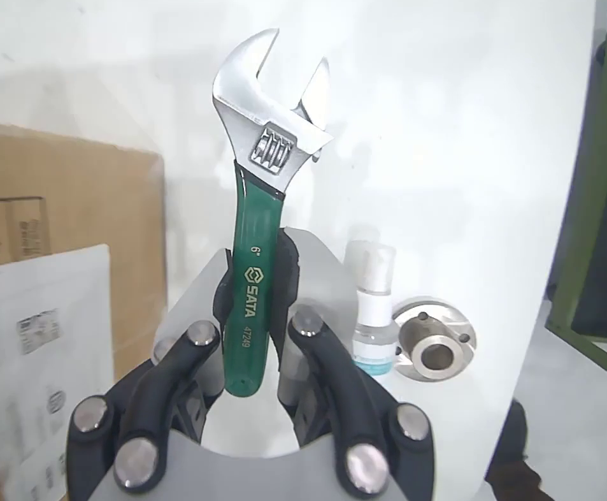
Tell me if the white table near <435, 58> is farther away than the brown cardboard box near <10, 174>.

yes

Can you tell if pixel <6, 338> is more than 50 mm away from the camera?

yes

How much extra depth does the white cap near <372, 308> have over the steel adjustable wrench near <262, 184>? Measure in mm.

about 81 mm

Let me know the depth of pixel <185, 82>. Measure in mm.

about 198 mm

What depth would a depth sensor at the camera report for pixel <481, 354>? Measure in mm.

about 217 mm

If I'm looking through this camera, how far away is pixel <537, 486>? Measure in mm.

about 718 mm

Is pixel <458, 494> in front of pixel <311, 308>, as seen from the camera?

no

